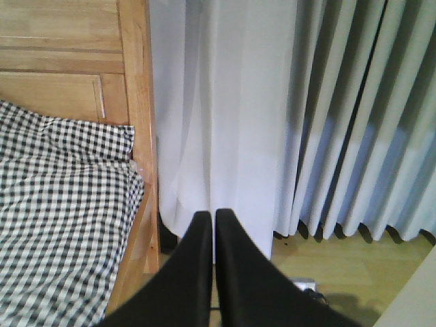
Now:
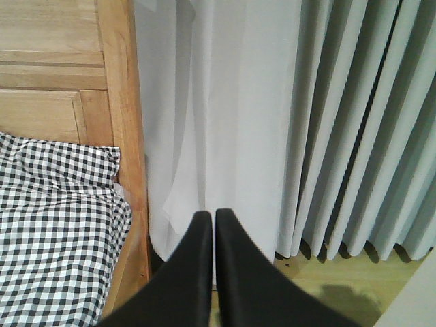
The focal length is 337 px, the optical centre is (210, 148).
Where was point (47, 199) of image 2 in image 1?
[72, 168]
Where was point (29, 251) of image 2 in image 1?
[59, 209]
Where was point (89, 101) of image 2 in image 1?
[108, 84]
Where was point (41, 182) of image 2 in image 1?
[66, 154]
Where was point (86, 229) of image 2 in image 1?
[106, 193]
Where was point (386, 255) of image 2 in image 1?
[379, 235]
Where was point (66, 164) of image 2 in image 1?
[87, 140]
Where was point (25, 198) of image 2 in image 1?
[53, 166]
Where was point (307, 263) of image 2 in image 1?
[304, 242]
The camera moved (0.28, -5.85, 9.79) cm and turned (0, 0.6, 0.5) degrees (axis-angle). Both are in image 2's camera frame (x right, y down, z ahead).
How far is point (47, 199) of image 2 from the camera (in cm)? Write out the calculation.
Same point in image 1: (72, 168)
Lens distortion: small
With the camera's turn undone = (72, 168) rotated by (0, -0.6, -0.5) degrees = (68, 169)
Parallax in y = 169 - 199 = -30 px
Pixels from centre = 169 - 148 = 21 px
Depth = (focal length * move down - pixels from centre * move ahead) / parallax = (337 * (-5.85) - 21 * 9.79) / (-30) = (-1971.45 - 205.59) / (-30) = -2177.04 / (-30) = 72.6 cm
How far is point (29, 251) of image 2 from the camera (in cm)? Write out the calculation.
Same point in image 1: (59, 209)
Lens distortion: small
With the camera's turn undone = (59, 209) rotated by (0, -0.6, -0.5) degrees = (55, 211)
Parallax in y = 211 - 251 = -40 px
Pixels from centre = 211 - 148 = 63 px
Depth = (focal length * move down - pixels from centre * move ahead) / parallax = (337 * (-5.85) - 63 * 9.79) / (-40) = (-1971.45 - 616.77) / (-40) = -2588.22 / (-40) = 64.7 cm
